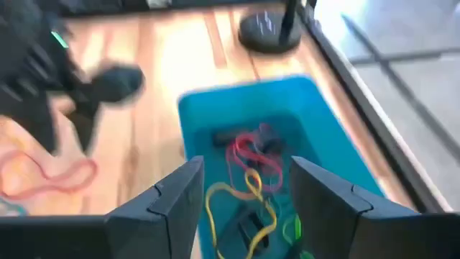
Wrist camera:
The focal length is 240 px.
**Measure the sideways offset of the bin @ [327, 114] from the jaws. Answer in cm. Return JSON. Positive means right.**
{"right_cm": 11.3}

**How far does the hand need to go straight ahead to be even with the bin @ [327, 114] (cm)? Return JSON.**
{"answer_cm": 18.6}

